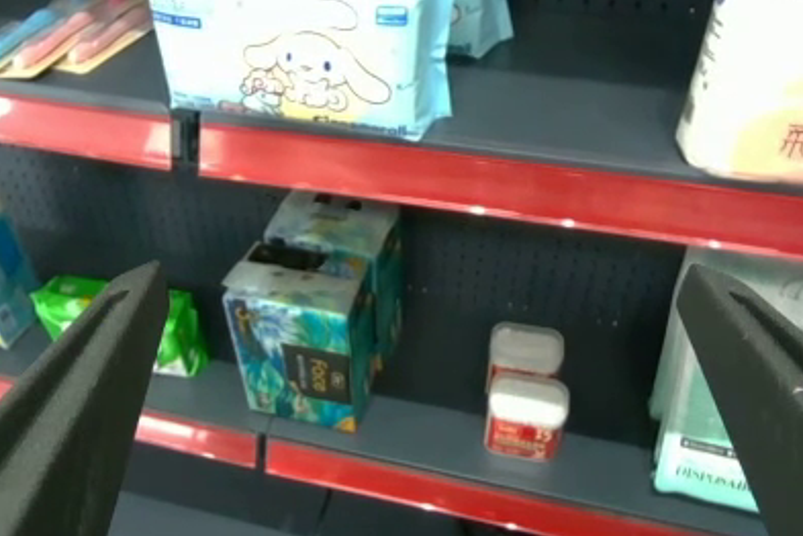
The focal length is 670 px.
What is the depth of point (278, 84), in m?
0.467
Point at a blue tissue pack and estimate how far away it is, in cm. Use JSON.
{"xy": [301, 33], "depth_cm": 44.0}
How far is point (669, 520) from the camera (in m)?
0.693
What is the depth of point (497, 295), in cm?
87.9
